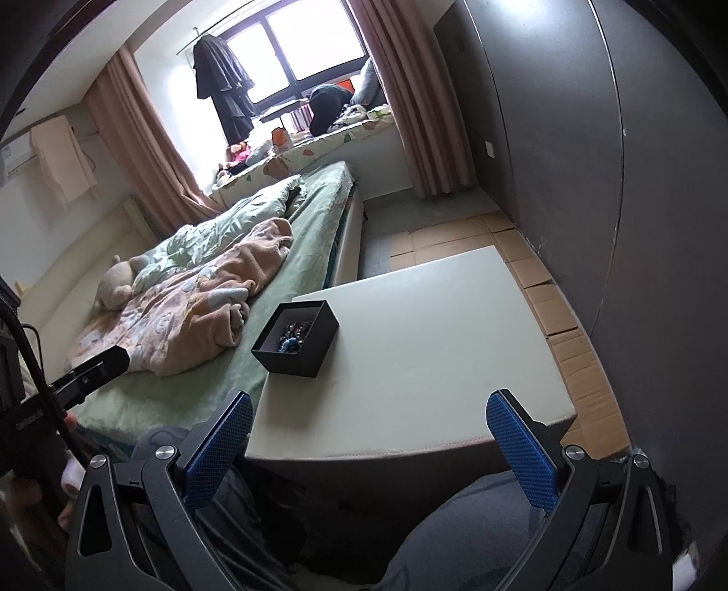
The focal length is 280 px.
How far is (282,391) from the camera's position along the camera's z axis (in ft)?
1.374

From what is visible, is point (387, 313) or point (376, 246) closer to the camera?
point (387, 313)

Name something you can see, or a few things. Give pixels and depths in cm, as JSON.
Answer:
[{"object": "jewelry", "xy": [293, 336], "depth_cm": 47.1}]

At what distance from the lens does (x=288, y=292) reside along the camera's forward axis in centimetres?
64.2

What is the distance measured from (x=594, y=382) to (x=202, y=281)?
3.794 feet

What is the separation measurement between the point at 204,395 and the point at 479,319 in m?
0.522

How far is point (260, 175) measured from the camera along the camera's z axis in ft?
5.766

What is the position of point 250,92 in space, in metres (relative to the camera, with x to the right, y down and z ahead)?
(-1.180, -2.207, 1.970)

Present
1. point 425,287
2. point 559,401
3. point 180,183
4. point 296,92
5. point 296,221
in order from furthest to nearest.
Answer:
point 296,92 → point 180,183 → point 296,221 → point 425,287 → point 559,401

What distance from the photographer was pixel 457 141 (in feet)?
4.756

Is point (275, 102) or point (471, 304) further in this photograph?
point (275, 102)

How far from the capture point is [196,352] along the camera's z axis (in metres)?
0.530

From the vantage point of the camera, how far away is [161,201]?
1.738m

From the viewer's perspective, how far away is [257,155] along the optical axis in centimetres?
204.9

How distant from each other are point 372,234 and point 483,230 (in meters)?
0.673

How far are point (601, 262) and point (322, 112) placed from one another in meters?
2.010

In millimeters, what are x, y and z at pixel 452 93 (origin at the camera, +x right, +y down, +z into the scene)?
(511, -1342, 1268)

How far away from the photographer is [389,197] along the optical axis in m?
1.872
